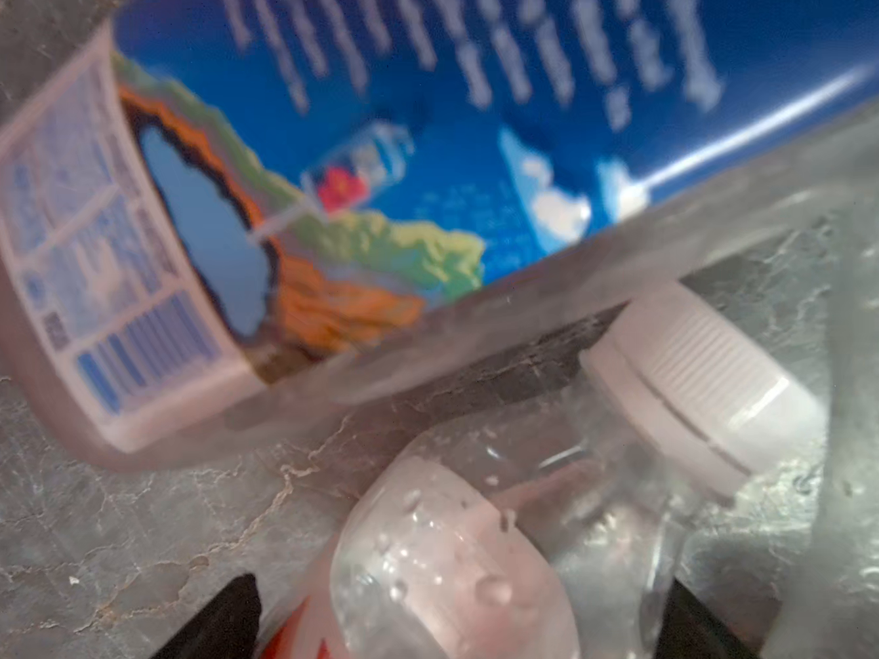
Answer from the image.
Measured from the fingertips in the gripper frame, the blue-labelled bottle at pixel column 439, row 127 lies 0 mm to the left, 86 mm up and 15 mm back.
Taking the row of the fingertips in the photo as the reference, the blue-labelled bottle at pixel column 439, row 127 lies above it.
